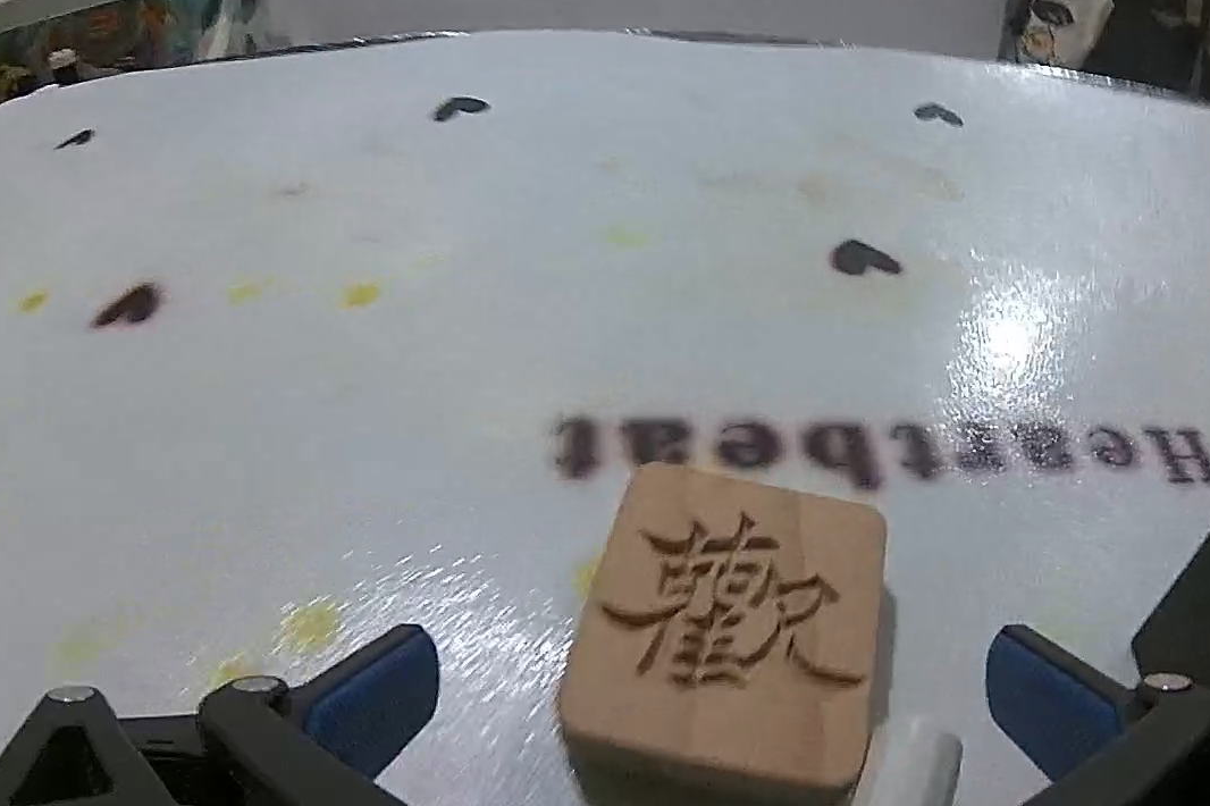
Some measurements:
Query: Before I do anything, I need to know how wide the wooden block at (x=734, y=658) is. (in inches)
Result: 2.5 in.
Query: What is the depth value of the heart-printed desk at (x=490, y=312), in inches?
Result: 10.8 in.
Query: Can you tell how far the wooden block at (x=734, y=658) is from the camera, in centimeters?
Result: 17.0 cm.
